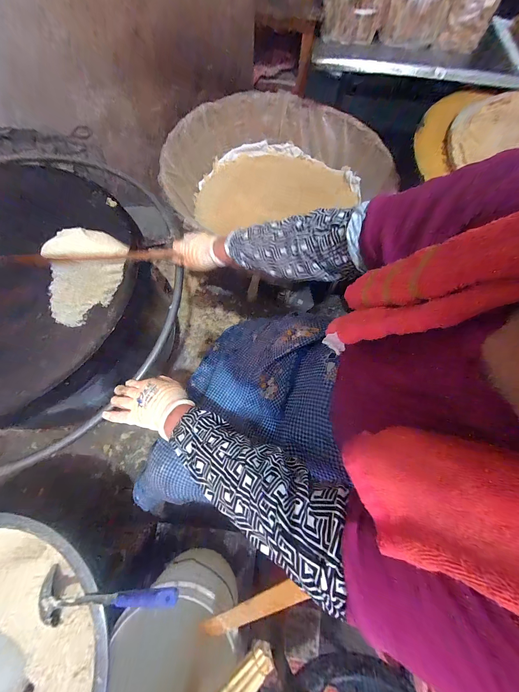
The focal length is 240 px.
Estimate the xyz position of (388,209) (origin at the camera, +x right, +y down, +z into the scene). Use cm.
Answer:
(15.6, -16.5, 29.1)

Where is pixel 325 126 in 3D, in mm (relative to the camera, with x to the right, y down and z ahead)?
(252, -836, 923)

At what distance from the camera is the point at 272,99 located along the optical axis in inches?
33.28

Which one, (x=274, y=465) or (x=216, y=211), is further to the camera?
(x=216, y=211)

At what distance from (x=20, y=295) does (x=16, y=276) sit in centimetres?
4.2

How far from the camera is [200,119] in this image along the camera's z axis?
830 mm

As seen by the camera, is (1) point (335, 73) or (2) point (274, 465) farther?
(1) point (335, 73)

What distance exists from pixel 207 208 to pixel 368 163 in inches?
27.92

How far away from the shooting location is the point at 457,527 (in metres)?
0.139

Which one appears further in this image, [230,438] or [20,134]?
[20,134]

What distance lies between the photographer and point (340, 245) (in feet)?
1.141

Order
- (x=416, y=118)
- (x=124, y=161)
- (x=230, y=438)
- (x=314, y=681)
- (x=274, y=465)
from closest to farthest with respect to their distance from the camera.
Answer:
(x=274, y=465) < (x=230, y=438) < (x=314, y=681) < (x=416, y=118) < (x=124, y=161)

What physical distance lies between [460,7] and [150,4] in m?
0.951

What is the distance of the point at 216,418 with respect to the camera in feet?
1.237

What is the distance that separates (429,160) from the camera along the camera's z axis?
33.10 inches

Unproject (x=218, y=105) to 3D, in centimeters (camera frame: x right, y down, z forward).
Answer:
(-14.6, -85.3, 85.9)

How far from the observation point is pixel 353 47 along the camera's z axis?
2.551 feet

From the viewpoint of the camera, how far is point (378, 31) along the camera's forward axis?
75.0 cm

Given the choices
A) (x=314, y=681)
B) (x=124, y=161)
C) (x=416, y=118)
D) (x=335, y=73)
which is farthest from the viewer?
(x=124, y=161)

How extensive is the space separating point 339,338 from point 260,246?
0.243 meters

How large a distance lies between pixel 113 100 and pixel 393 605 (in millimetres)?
1478

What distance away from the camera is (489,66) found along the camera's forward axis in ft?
2.485

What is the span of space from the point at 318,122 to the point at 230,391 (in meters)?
1.052
